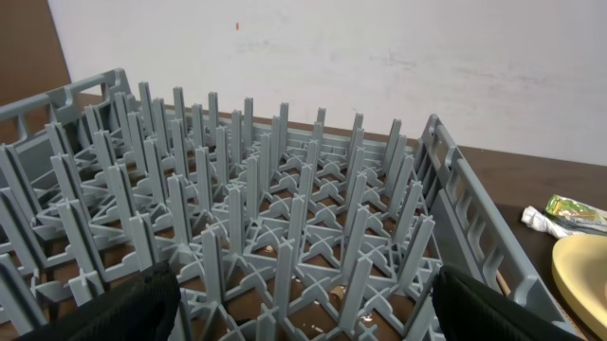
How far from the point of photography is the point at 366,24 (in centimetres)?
52.5

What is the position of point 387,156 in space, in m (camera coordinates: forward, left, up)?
(0.454, -0.120, 0.021)

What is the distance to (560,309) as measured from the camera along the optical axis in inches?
6.86

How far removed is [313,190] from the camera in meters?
0.417

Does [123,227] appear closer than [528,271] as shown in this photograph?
No

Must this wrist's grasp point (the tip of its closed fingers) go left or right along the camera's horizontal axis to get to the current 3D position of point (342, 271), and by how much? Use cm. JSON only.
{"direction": "right", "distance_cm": 3.5}

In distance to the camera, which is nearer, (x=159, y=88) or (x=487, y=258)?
(x=487, y=258)

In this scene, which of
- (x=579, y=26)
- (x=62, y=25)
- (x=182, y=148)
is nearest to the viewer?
(x=182, y=148)

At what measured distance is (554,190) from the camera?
492 mm

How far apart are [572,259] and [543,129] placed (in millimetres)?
333

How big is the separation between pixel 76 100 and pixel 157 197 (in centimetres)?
18.5

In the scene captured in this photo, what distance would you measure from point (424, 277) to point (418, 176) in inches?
7.08

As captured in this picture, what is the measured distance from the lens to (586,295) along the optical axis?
0.304 meters

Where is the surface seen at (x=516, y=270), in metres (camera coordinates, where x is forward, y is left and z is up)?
(0.204, -0.141, -0.066)

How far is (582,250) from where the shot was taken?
35.1cm

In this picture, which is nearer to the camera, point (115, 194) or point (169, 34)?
point (115, 194)

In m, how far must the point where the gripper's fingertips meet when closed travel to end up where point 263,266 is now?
0.205

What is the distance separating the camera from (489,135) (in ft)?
1.950

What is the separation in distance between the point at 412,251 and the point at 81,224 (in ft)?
0.842

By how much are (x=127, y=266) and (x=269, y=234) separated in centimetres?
12.9

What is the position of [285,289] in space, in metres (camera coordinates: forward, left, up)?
(0.223, 0.015, -0.086)

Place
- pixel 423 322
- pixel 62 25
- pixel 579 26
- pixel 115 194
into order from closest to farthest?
1. pixel 423 322
2. pixel 115 194
3. pixel 579 26
4. pixel 62 25

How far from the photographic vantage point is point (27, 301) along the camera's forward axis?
0.652 feet

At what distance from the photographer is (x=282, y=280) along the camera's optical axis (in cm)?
21.9

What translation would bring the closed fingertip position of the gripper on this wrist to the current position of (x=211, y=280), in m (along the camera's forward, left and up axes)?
(0.139, 0.071, -0.050)

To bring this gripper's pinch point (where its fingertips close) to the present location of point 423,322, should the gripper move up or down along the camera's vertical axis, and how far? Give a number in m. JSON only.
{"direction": "down", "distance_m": 0.078}

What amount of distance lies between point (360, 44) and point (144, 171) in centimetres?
40.5
